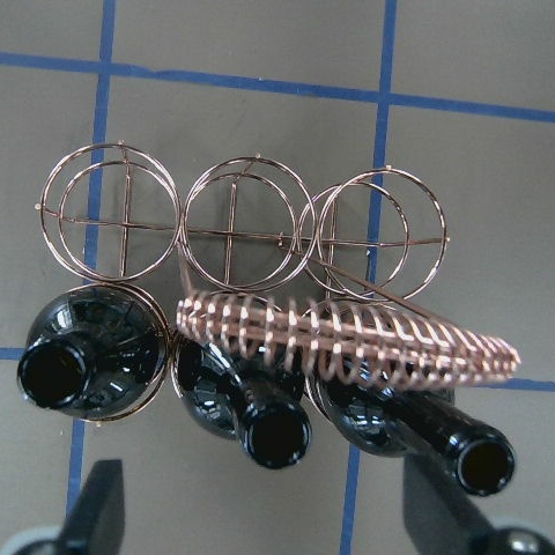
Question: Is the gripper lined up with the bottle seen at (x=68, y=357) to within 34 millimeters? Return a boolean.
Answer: false

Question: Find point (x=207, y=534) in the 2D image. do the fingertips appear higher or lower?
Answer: higher

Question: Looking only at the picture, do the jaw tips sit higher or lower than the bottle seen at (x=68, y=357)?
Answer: lower

